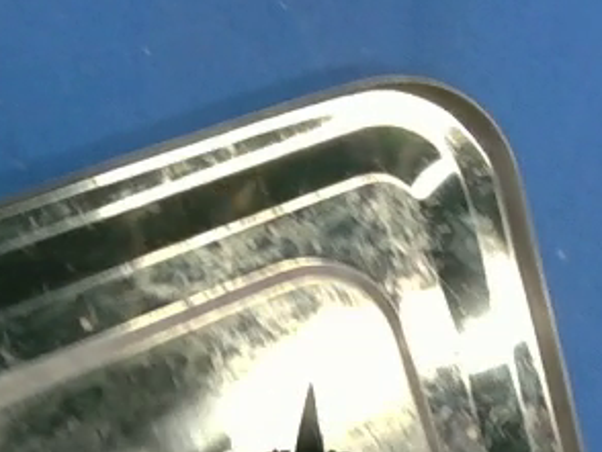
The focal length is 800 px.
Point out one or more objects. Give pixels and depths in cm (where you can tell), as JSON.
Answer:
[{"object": "tray floor", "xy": [62, 446], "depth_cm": 16.9}, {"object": "thin pointed silver instrument", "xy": [304, 422]}]

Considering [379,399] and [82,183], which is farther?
[379,399]

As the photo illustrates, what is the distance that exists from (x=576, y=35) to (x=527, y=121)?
2.7 cm

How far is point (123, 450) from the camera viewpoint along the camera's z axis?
0.173 m

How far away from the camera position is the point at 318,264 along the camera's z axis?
18.5cm

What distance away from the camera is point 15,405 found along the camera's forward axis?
0.165 m

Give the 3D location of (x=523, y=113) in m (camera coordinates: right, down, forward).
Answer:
(0.057, -0.028, 0.204)

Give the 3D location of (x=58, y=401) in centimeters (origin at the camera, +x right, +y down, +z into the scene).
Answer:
(-5.1, 3.7, 16.8)

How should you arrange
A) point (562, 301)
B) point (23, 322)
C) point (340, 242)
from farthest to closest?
point (562, 301), point (340, 242), point (23, 322)

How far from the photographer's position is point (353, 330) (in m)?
0.189

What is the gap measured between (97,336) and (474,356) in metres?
0.093

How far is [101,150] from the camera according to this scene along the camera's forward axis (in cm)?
16.9

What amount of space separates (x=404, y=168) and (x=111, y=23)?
0.234ft

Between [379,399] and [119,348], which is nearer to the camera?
[119,348]

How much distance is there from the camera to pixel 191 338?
6.94 inches

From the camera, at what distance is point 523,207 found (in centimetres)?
20.0

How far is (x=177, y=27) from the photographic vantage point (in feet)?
0.567
